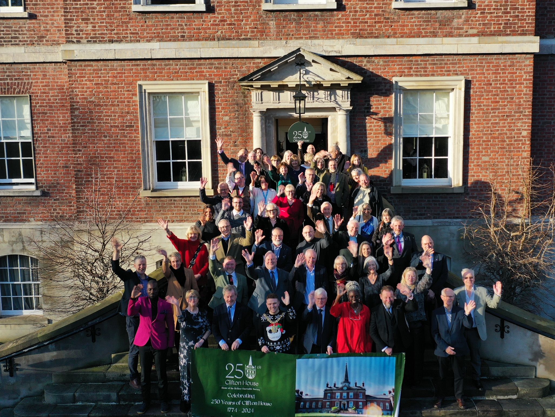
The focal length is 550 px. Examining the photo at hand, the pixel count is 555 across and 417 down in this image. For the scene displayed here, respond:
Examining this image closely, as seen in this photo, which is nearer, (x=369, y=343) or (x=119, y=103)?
(x=369, y=343)

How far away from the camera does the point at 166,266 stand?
801cm

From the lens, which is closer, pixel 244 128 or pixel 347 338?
pixel 347 338

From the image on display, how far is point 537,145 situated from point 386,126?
10.9ft

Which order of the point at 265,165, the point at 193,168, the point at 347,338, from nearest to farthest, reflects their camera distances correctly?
the point at 347,338 < the point at 265,165 < the point at 193,168

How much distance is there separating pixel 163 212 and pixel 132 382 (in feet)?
15.6

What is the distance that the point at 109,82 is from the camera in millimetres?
11829

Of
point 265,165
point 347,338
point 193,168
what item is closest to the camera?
point 347,338

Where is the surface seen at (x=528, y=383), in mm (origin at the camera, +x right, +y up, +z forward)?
(3728, -2606, 7935)

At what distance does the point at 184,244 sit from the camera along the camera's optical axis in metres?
8.36

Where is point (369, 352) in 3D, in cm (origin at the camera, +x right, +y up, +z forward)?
(124, -194, 734)

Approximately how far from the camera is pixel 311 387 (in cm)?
740

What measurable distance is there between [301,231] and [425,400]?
310cm

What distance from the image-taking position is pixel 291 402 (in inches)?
291

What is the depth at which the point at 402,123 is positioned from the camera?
11651 mm

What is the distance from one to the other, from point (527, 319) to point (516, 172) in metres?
4.18

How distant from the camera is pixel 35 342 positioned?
854 centimetres

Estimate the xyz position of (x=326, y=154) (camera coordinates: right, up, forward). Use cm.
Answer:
(90, 98, 999)

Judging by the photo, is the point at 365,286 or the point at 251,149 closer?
the point at 365,286

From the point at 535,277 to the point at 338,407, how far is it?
557 centimetres

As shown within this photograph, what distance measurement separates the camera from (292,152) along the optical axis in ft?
38.8

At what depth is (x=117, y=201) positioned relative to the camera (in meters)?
12.1

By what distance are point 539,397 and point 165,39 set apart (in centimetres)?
961
